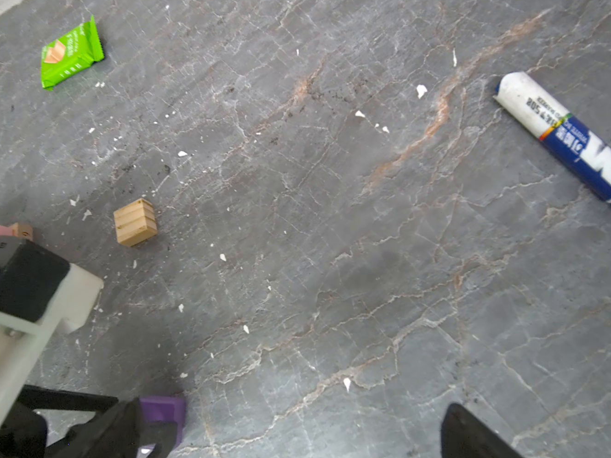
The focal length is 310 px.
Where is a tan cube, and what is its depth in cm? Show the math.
Location: (136, 217)
Endpoints: (116, 231), (154, 213)
Span in the image = sqrt((154 - 116)**2 + (231 - 213)**2) = 42 px
True span ~ 3.4 cm
Depth = focal length * true span / span in the image = 310 * 3.4 / 42 = 25.1 cm
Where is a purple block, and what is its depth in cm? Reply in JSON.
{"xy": [163, 409], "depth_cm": 21.5}
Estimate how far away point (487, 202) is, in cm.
20.3
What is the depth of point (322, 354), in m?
0.210
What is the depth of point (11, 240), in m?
0.144
